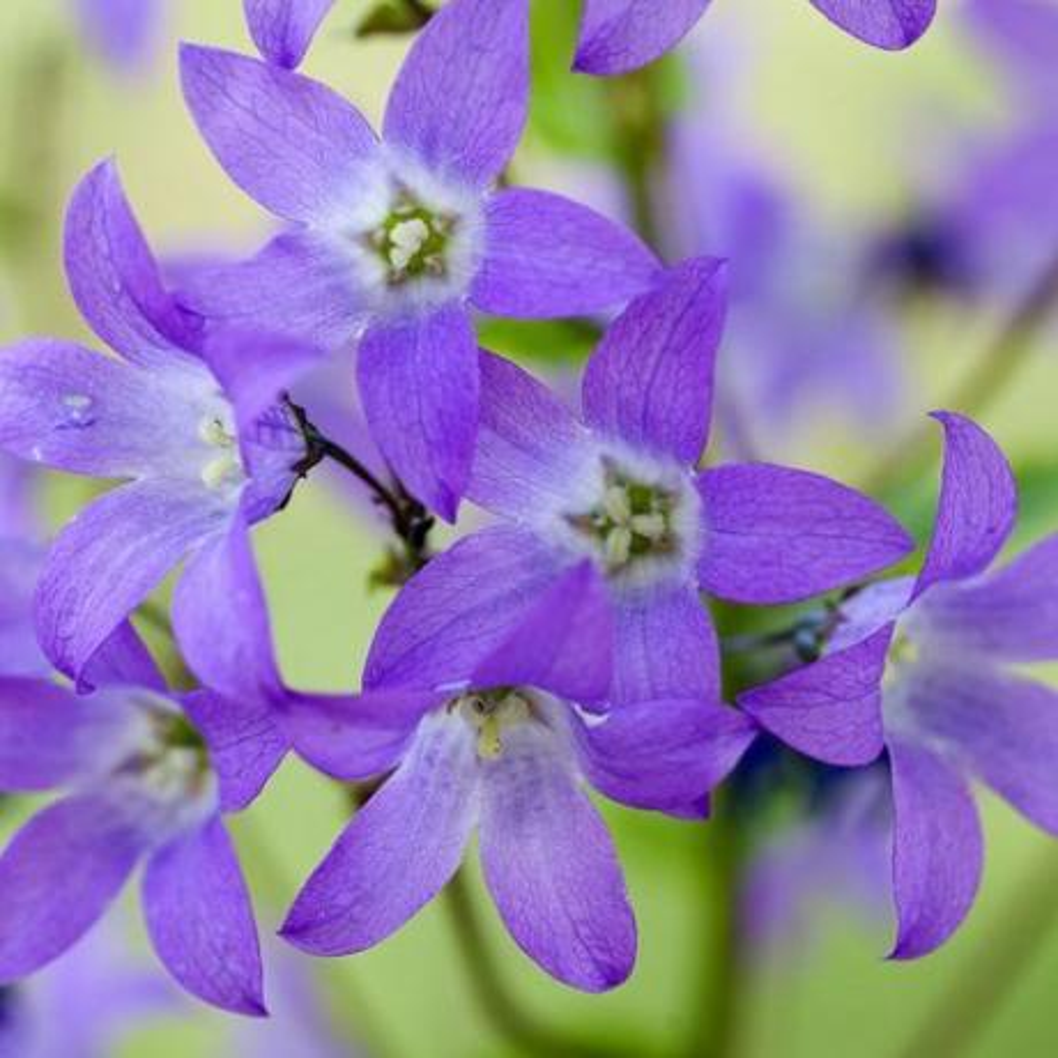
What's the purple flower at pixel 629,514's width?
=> 3cm
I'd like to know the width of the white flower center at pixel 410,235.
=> 1cm
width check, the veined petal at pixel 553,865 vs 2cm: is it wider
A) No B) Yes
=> A) No
